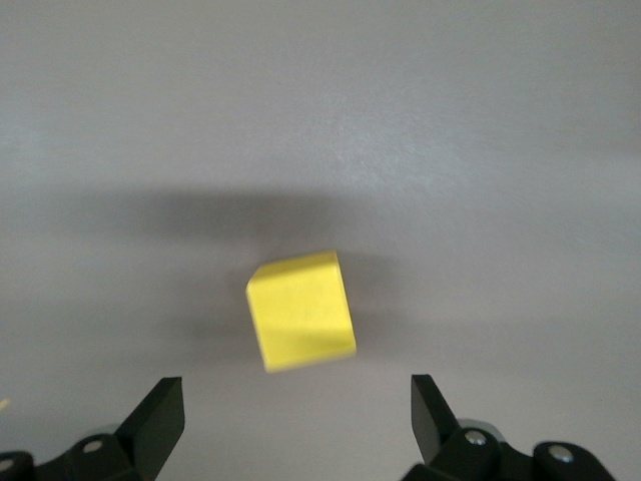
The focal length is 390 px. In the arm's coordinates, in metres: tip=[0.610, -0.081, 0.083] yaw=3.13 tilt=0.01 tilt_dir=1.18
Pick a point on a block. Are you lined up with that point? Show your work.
Block: pixel (301, 310)
Going straight down, the gripper lands at: (301, 352)
Error right in the picture ≈ 0.001 m
Error up in the picture ≈ 0.022 m
Picture right, in the arm's axes = (cos(yaw), sin(yaw)) = (cos(3.13), sin(3.13)) = (-1.000, 0.012)
Picture up, in the arm's axes = (-sin(yaw), cos(yaw)) = (-0.012, -1.000)
Move = error right · picture right + error up · picture up = 0.001 · (-1.000, 0.012) + 0.022 · (-0.012, -1.000) = (-0.001, -0.022) m
Target = tip + move = (0.610, -0.081) + (-0.001, -0.022) = (0.609, -0.103) m
Length of the move = √((-0.001)² + (-0.022)²) = 0.022 m
Lined up (within 0.02 m)? 0.022 ≥ 0.02, so no
